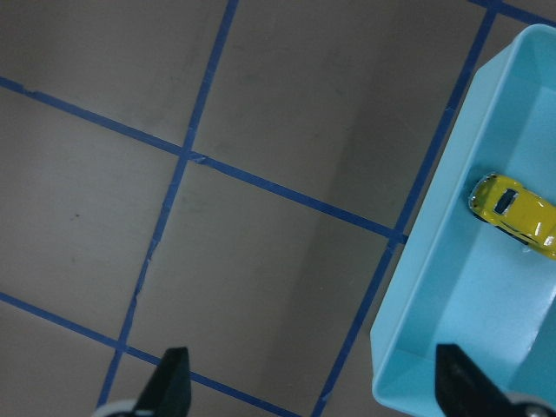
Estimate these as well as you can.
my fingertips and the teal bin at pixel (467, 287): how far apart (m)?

About 0.32 m from the teal bin at pixel (467, 287).

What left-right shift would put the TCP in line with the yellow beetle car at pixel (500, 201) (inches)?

8 in right.

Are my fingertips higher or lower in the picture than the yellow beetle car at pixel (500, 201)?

In the picture, the fingertips appear lower than the yellow beetle car at pixel (500, 201).

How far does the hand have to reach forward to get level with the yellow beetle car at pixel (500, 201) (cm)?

22 cm more.

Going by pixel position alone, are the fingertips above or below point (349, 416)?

In the camera image, the fingertips are above point (349, 416).

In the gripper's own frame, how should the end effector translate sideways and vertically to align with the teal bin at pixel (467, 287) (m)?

Aligning the claw with the teal bin at pixel (467, 287) in gripper coordinates takes 0.18 m right and 0.05 m down.

